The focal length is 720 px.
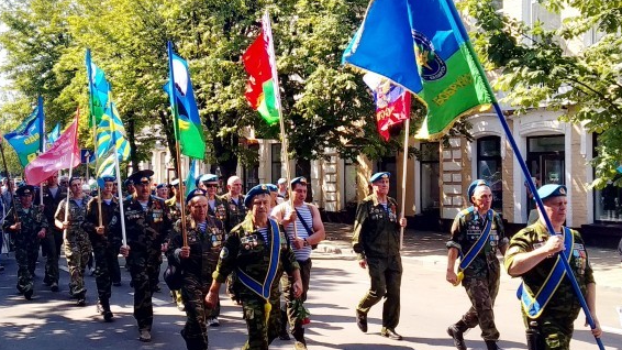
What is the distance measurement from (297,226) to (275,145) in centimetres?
2519

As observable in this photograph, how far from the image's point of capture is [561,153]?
2077 cm

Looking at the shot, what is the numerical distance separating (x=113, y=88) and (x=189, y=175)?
500 inches

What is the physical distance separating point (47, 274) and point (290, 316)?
6435mm

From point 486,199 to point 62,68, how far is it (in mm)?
25381

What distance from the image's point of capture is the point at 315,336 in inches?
341

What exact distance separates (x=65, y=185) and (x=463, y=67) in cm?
1048

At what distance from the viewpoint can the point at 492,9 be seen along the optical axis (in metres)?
12.7

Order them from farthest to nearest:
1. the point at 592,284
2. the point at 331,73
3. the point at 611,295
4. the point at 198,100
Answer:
the point at 198,100 → the point at 331,73 → the point at 611,295 → the point at 592,284

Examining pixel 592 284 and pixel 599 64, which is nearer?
pixel 592 284

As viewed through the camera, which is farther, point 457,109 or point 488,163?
point 488,163

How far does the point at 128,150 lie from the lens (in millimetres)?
11474

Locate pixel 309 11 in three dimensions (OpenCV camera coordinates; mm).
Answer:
(-53, -4493, 19844)

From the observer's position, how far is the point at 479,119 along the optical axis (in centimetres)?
2316

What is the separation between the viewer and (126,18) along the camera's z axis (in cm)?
2370

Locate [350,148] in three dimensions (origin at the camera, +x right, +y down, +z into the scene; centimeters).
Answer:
(121, -85, 2272)

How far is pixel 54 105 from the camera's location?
33786mm

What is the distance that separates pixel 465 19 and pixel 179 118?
46.8 feet

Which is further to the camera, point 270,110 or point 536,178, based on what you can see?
point 536,178

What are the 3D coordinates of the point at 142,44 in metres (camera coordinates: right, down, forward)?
(-5.58, -4.31, 23.61)

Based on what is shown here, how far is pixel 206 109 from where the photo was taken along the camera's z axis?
71.6 feet

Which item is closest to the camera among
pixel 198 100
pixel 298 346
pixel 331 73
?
pixel 298 346

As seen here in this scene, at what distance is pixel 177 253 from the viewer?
7161 millimetres
